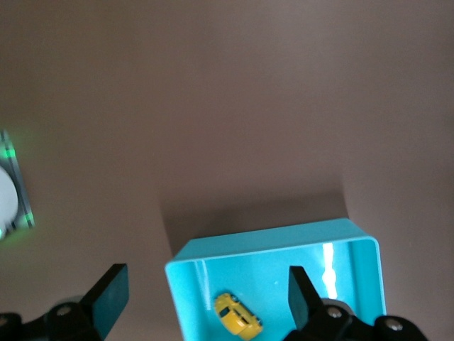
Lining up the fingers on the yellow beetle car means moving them 3 centimeters right and 26 centimeters down.
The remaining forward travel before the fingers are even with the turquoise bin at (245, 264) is 34 centimeters.
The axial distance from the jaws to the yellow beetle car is 32 centimeters.
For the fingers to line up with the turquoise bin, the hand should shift 5 centimeters right.
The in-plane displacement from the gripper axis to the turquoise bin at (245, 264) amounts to 5 centimeters right and 16 centimeters down.
